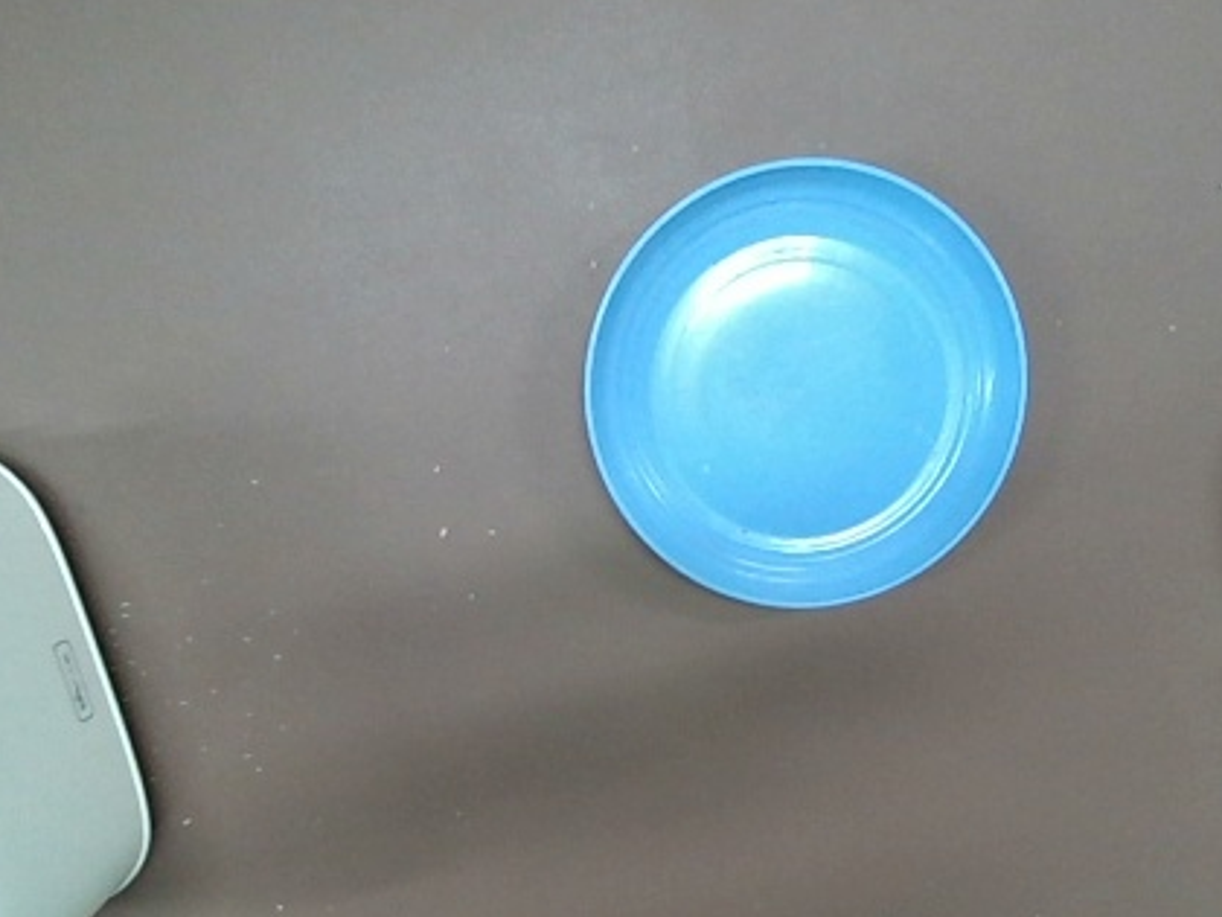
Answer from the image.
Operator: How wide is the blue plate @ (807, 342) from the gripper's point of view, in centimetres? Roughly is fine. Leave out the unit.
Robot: 20
